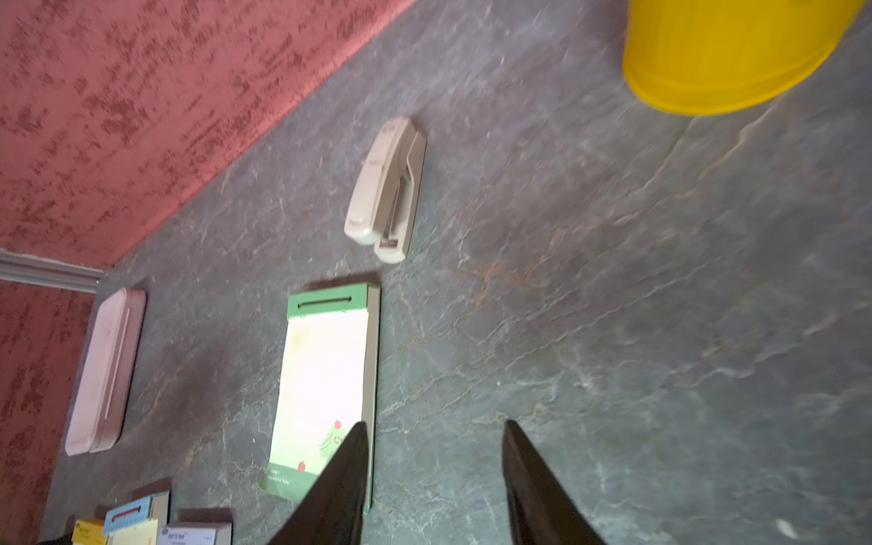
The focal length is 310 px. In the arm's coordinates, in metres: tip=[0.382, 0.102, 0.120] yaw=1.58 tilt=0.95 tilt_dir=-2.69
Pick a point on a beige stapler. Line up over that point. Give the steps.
Beige stapler: at (379, 220)
Spot straight below the gripper: (521, 419)
Offset right in the picture ~ -0.076 m
Offset up in the picture ~ 0.118 m
Picture right, in the arm's axes = (cos(yaw), sin(yaw)) = (cos(1.58), sin(1.58)) = (-0.009, 1.000)
Picture up, in the arm's axes = (-sin(yaw), cos(yaw)) = (-1.000, -0.009)
Move = offset right * picture right + offset up * picture up = -0.076 * (-0.009, 1.000) + 0.118 * (-1.000, -0.009) = (-0.117, -0.077) m
Target = tip + move = (0.382, 0.102) + (-0.117, -0.077) = (0.265, 0.025) m
Distance to move = sqrt((-0.117)**2 + (-0.077)**2) = 0.140 m
Lined up before the move (within 0.02 m)? 0.140 >= 0.02, so no
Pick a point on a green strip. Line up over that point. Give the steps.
Green strip: at (346, 298)
Spot straight below the gripper: (521, 419)
Offset right in the picture ~ -0.124 m
Offset up in the picture ~ 0.077 m
Picture right, in the arm's axes = (cos(yaw), sin(yaw)) = (cos(1.58), sin(1.58)) = (-0.009, 1.000)
Picture up, in the arm's axes = (-sin(yaw), cos(yaw)) = (-1.000, -0.009)
Move = offset right * picture right + offset up * picture up = -0.124 * (-0.009, 1.000) + 0.077 * (-1.000, -0.009) = (-0.076, -0.125) m
Target = tip + move = (0.382, 0.102) + (-0.076, -0.125) = (0.306, -0.023) m
Distance to move = sqrt((-0.076)**2 + (-0.125)**2) = 0.146 m
Lined up before the move (within 0.02 m)? 0.146 >= 0.02, so no
